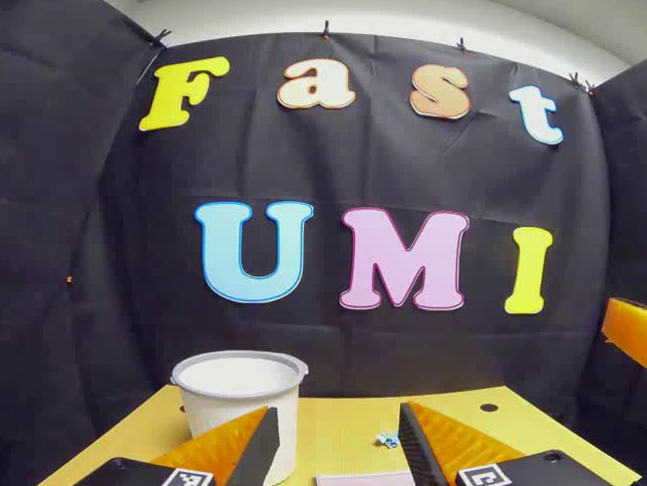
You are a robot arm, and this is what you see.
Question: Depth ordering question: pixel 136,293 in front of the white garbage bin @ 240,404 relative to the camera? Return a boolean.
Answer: False

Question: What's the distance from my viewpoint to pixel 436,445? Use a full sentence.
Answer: The distance from the camera to pixel 436,445 is 8.7 centimetres.

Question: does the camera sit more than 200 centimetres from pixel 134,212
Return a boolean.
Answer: False

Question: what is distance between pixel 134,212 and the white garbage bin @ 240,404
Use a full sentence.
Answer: The white garbage bin @ 240,404 lies at a distance from pixel 134,212 of about 74.6 centimetres.

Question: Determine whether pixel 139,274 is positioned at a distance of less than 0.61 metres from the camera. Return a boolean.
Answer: False

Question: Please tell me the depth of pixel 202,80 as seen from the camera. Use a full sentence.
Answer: In this image, the depth of pixel 202,80 is roughly 91.0 centimetres.

